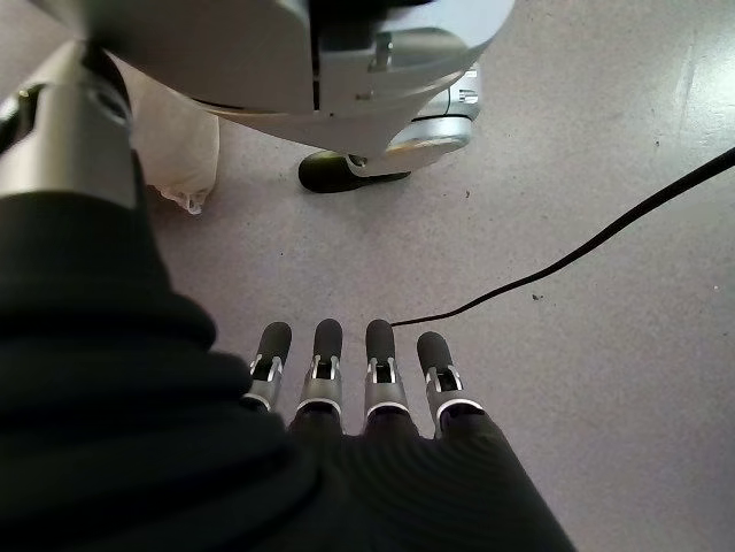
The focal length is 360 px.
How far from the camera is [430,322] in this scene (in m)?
0.61

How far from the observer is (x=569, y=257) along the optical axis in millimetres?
587

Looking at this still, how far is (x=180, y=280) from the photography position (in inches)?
23.96

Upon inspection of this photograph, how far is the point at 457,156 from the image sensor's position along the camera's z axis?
0.57 metres

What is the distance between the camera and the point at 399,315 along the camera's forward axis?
1.985 ft

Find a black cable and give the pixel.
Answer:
(574,253)
